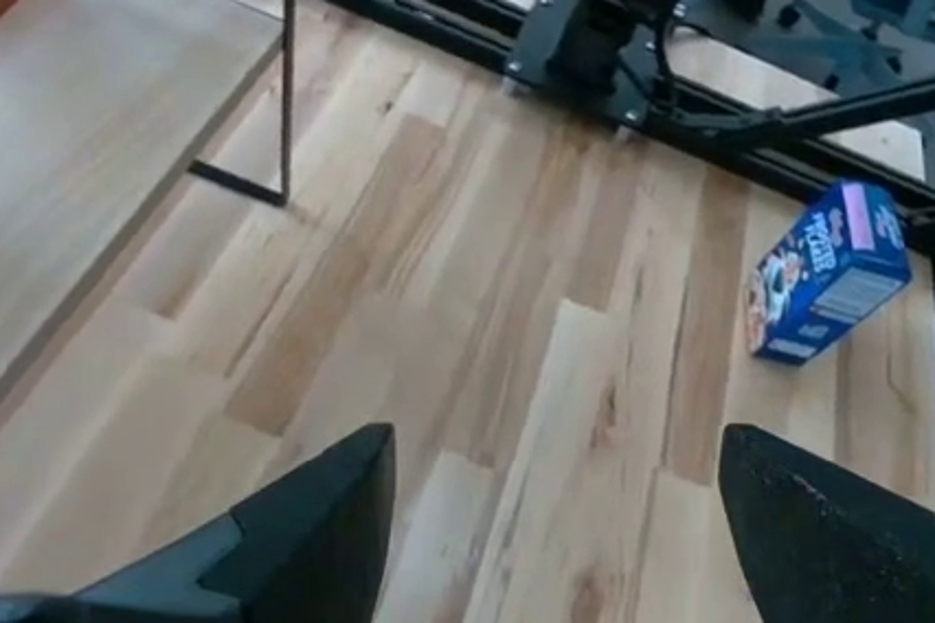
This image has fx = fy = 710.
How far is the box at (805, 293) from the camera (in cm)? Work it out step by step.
Real span ~ 13.5 cm
Endpoints: (749, 344), (894, 213)
Apparent span = sqrt((894 - 749)**2 + (344 - 213)**2) = 195 px
Distance = focal length * real span / apparent span = 710 * 13.5 / 195 = 49.2 cm
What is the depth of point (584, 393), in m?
0.48
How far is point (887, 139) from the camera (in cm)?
71.6
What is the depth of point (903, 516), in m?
0.07
